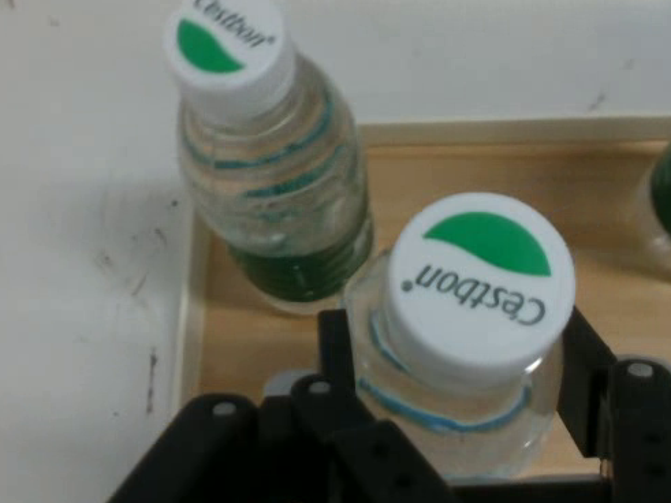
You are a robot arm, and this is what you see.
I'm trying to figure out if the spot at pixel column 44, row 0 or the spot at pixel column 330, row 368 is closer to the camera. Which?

spot at pixel column 330, row 368

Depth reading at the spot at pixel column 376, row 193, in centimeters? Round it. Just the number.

39

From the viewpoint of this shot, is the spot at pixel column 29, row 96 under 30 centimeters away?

No

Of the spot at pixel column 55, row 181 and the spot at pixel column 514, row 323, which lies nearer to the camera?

spot at pixel column 514, row 323

